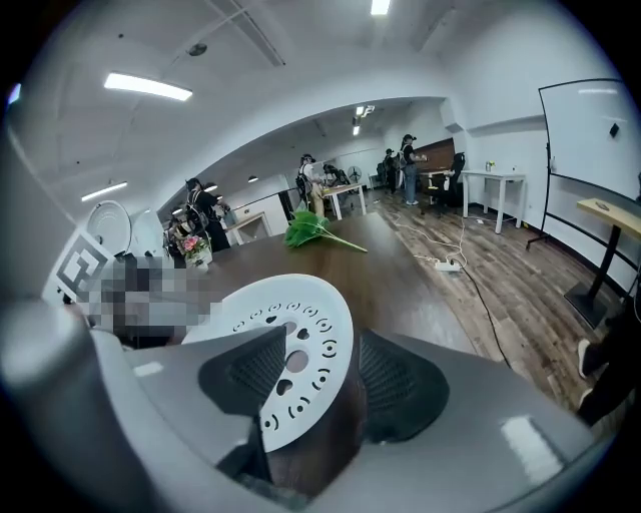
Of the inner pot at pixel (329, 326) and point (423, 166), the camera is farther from point (423, 166).
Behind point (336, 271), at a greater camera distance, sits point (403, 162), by 2.60 m.
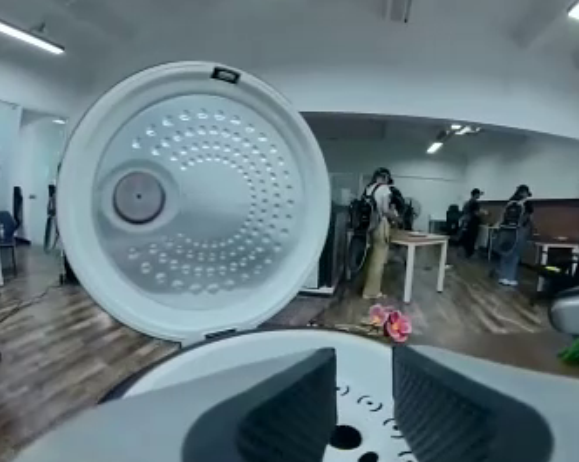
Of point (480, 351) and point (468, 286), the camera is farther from point (468, 286).
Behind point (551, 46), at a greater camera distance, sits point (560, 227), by 0.89 m.
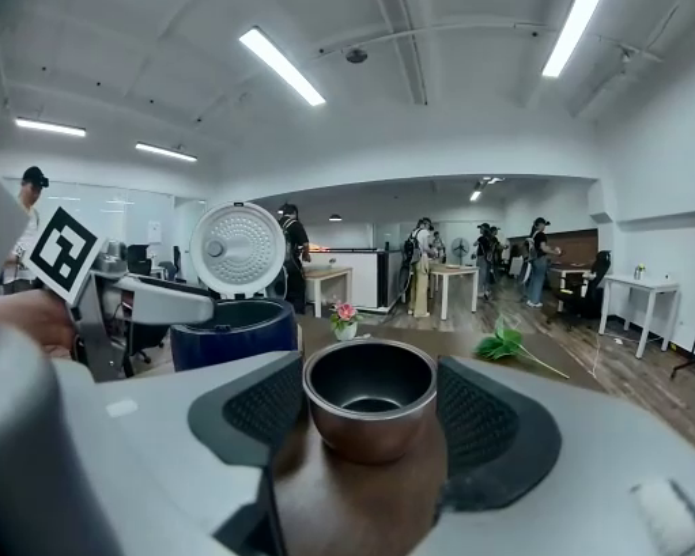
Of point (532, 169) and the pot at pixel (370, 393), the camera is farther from point (532, 169).
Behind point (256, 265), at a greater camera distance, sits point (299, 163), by 2.89 m.
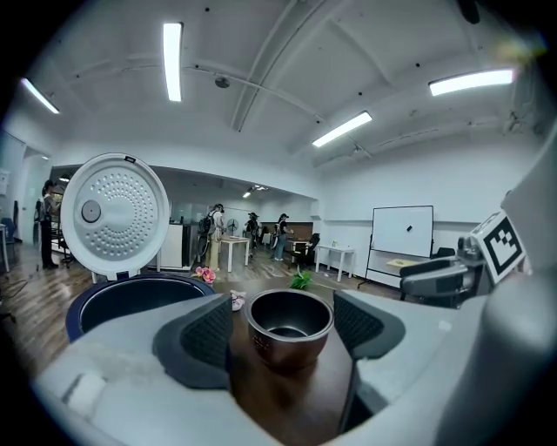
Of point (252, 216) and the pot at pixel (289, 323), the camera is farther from point (252, 216).
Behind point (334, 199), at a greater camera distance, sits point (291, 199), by 1.88 m.
